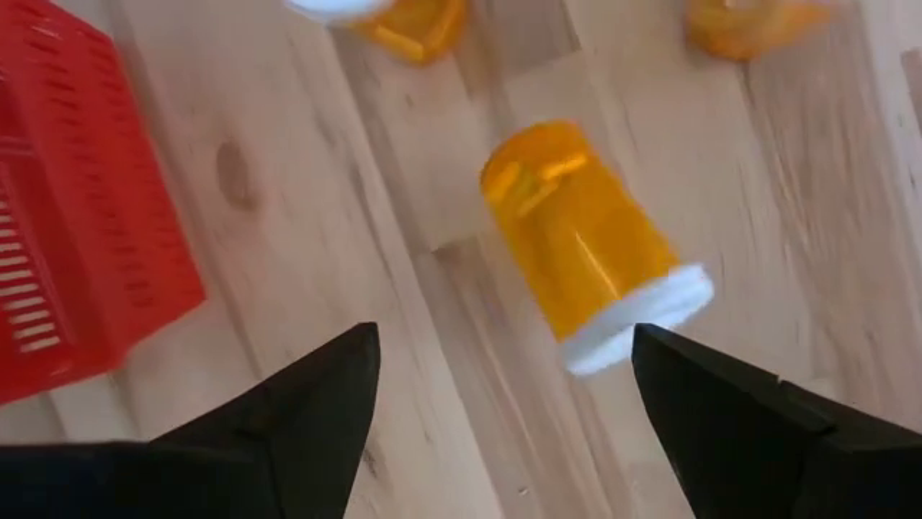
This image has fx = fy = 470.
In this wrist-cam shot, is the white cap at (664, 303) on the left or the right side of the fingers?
right
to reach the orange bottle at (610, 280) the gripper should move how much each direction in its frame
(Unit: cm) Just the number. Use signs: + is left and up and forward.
(-2.7, 0.8, 1.8)
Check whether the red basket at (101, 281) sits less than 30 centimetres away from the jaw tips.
yes
